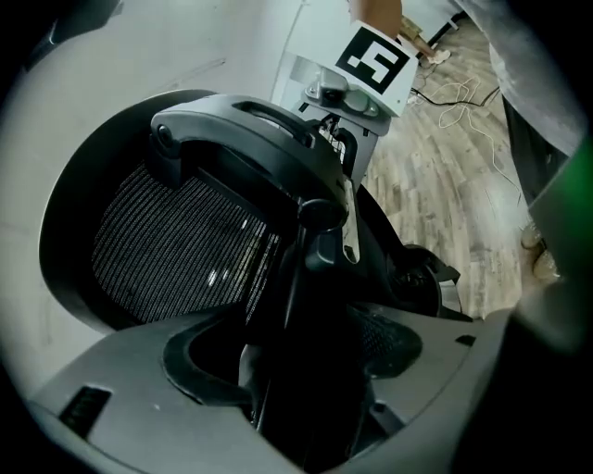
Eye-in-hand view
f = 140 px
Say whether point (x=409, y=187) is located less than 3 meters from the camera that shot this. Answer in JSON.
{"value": true}
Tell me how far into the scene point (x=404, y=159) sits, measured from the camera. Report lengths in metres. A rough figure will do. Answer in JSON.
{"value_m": 1.6}
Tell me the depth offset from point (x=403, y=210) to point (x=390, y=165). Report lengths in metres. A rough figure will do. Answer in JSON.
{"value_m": 0.4}
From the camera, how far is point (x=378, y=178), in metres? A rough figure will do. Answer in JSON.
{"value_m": 2.1}
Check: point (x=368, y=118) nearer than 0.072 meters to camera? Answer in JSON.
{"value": false}
